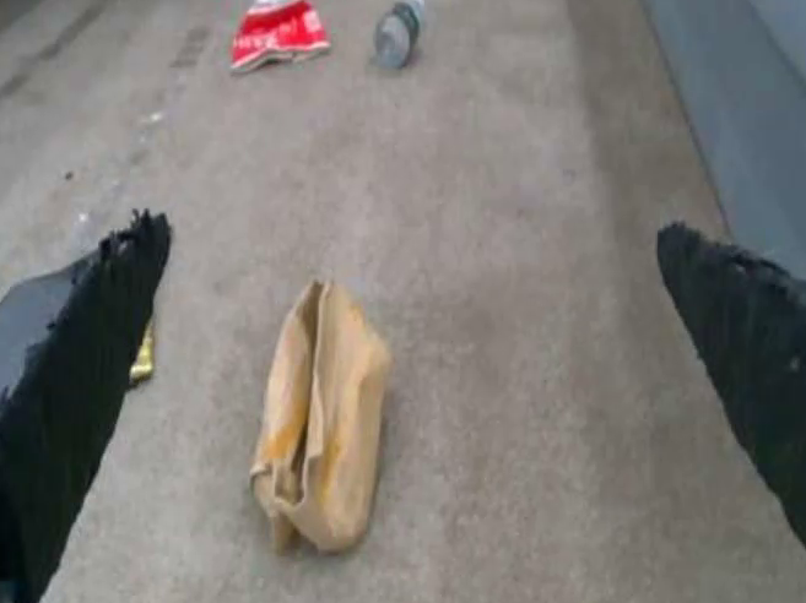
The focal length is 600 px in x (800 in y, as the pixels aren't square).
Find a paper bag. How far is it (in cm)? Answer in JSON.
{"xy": [320, 416], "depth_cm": 45.0}
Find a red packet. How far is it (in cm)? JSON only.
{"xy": [277, 28], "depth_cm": 100.9}
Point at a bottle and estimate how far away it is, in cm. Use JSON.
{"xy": [398, 28], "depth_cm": 92.0}
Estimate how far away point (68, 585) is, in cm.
44.3
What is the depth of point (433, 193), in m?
0.721
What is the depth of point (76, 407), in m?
0.083
